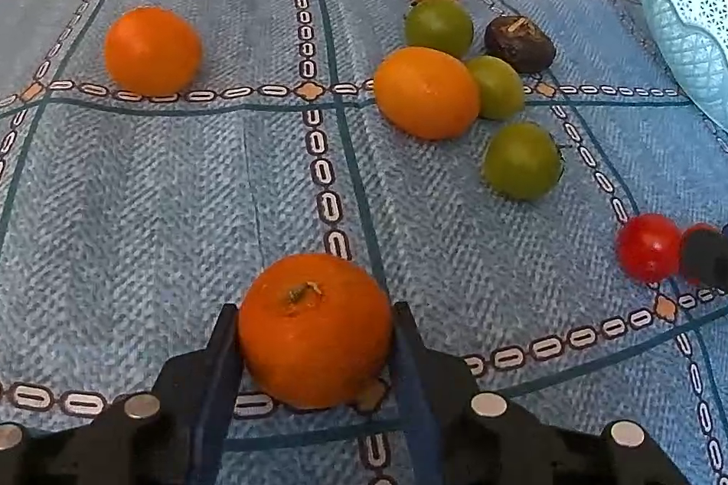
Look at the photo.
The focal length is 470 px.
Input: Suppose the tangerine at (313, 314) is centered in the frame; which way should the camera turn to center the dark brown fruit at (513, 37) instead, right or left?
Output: Right.
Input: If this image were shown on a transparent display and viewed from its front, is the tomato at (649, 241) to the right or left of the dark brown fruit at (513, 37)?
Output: Right.
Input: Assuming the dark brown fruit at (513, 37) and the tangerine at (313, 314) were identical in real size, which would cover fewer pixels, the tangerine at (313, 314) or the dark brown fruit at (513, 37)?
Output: The dark brown fruit.
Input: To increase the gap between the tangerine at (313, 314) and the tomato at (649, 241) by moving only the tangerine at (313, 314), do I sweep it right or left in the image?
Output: Left.
